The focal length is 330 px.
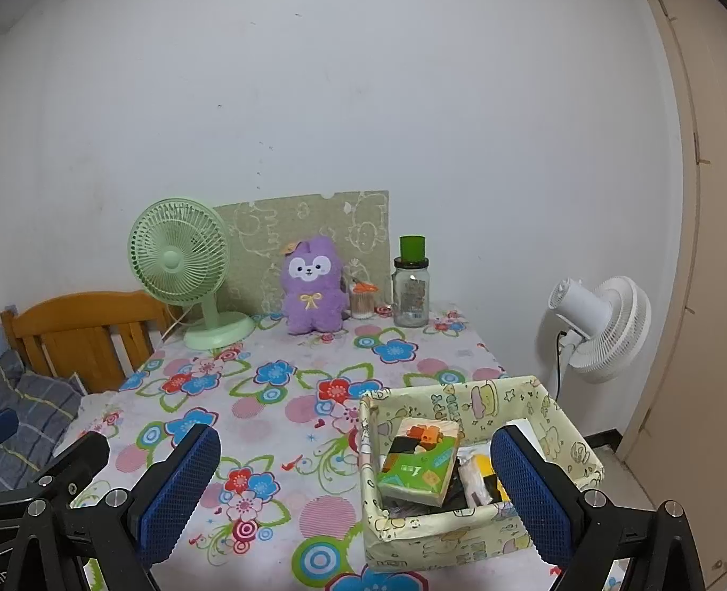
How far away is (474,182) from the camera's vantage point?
73.4 centimetres

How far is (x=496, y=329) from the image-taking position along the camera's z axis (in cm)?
85.4

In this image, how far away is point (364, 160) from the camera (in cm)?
71.1

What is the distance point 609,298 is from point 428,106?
0.638m

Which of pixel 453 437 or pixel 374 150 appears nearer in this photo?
pixel 453 437

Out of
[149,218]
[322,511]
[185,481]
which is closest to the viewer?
[185,481]

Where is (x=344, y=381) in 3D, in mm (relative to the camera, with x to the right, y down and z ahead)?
(-30, 135, 507)

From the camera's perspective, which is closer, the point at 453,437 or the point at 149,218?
the point at 453,437

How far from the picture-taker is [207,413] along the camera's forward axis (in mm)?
429

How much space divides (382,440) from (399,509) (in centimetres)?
8.6

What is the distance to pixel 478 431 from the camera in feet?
1.069

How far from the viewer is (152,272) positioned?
0.535 meters

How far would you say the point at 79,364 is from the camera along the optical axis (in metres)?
0.783

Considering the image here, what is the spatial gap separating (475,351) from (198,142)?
77.8 centimetres

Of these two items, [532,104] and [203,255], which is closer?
[203,255]

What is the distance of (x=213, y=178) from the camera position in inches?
27.58

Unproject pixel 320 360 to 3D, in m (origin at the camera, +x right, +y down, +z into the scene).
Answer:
(-0.077, 0.115, 0.574)

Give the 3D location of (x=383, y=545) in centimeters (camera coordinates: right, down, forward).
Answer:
(1.5, 16.4, 17.1)

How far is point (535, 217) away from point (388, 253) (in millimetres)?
404

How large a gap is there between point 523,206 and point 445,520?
78.0cm

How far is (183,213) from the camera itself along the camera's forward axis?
515mm

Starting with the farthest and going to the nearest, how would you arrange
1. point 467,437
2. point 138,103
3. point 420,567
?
point 138,103 → point 467,437 → point 420,567

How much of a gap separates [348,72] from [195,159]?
418 millimetres
